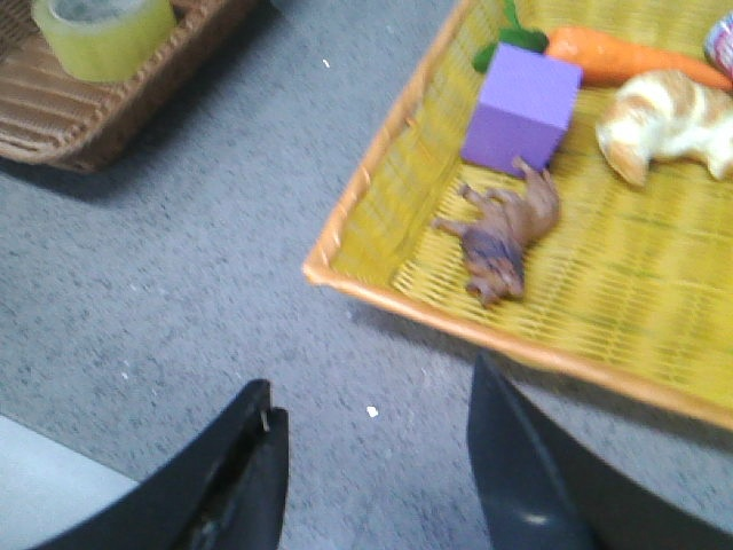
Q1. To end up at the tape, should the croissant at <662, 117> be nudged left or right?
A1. left

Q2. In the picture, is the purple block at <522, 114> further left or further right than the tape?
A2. right

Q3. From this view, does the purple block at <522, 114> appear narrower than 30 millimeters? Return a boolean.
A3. False

